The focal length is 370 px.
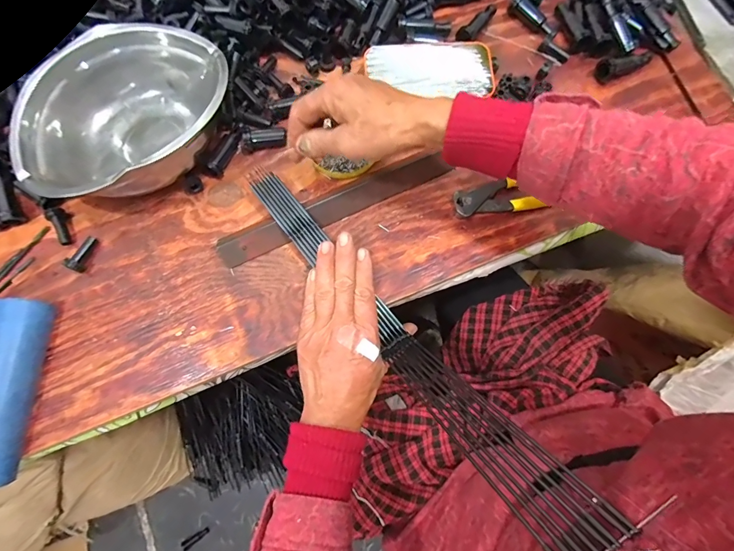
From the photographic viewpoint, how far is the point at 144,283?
1.259ft

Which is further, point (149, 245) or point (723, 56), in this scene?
point (723, 56)

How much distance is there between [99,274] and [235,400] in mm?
609

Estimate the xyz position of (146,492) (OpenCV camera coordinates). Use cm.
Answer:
(-56.9, 56.2, 95.9)

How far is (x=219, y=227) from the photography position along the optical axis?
15.72 inches

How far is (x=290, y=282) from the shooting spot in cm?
38.5

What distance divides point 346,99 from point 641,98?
373 millimetres

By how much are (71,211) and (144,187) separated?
9.8 cm

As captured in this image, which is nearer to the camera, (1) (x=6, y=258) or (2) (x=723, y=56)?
(1) (x=6, y=258)

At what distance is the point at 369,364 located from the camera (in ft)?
1.127

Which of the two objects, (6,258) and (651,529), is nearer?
(651,529)

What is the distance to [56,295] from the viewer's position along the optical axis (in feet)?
1.248

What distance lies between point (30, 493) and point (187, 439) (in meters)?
0.359

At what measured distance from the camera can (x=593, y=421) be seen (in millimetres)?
392

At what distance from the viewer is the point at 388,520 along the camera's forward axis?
42.7 cm

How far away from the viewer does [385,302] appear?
0.378m

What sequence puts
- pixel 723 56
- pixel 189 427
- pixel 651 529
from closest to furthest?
1. pixel 651 529
2. pixel 723 56
3. pixel 189 427

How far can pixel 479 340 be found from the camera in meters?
0.547

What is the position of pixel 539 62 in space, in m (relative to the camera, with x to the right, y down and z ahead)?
(0.209, -0.257, 0.456)

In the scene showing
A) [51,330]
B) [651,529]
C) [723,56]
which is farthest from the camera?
[723,56]

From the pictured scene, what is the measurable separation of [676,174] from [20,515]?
39.11 inches

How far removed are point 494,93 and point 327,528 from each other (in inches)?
18.07

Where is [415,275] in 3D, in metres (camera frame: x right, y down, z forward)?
(0.051, 0.000, 0.388)
